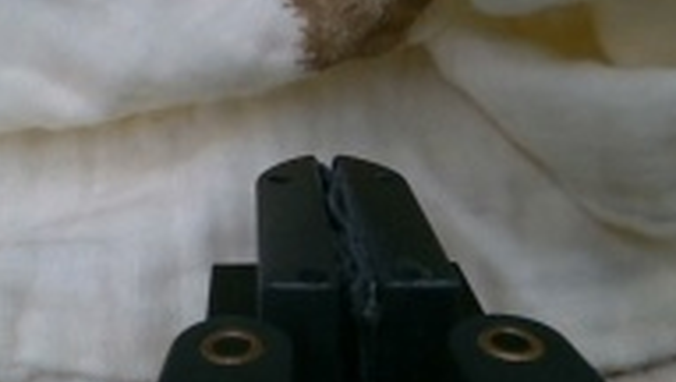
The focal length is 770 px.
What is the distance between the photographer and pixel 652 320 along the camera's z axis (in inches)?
3.73

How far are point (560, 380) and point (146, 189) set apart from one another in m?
0.061

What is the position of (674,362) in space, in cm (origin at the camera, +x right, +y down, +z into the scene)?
(4.3, 2.2, 10.5)

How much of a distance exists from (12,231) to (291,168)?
1.57 inches

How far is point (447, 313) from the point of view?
0.074 metres

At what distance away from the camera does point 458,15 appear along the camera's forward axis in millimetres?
100

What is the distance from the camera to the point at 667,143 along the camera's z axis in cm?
8.5

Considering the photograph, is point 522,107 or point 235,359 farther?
point 522,107

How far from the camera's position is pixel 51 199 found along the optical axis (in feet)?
0.343

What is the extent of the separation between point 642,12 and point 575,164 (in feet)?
0.067

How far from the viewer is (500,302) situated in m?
0.095

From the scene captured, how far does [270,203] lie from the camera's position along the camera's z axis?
8.8 cm

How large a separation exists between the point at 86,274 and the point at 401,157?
0.143 ft

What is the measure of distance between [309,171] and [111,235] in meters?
0.028

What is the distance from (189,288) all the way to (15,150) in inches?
1.38

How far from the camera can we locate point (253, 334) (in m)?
0.070

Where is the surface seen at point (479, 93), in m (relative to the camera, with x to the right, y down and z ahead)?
(0.018, -0.012, 0.099)

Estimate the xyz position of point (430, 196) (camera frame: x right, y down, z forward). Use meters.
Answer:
(0.011, 0.001, 0.100)

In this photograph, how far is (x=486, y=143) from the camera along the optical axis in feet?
0.333

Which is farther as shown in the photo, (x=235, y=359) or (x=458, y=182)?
(x=458, y=182)

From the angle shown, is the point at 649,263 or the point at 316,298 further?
the point at 649,263
